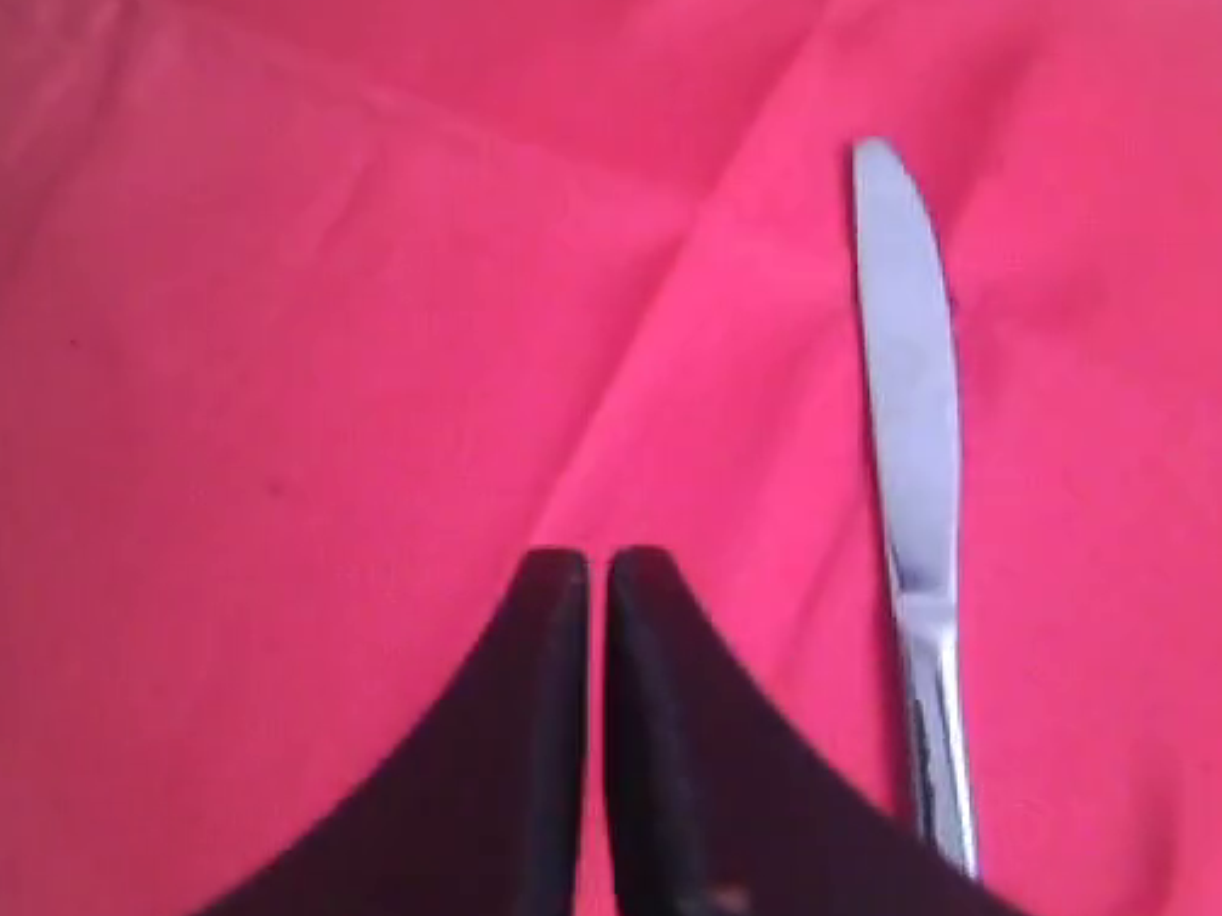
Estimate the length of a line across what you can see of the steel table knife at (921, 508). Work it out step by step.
Real span ≈ 1.5 cm
Edge pixels: (880, 513), (960, 504)
Span in the image = √((960 - 880)² + (513 - 504)²) = 81 px
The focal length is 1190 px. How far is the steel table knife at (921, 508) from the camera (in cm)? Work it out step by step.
Distance = focal length × real span / span in the image = 1190 × 1.5 / 81 = 22.0 cm
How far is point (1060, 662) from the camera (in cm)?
22.1
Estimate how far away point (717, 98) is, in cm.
27.3
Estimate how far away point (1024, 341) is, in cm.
24.3
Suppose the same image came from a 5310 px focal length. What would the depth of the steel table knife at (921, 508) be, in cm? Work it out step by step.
Distance = focal length × real span / span in the image = 5310 × 1.5 / 81 = 98.3 cm
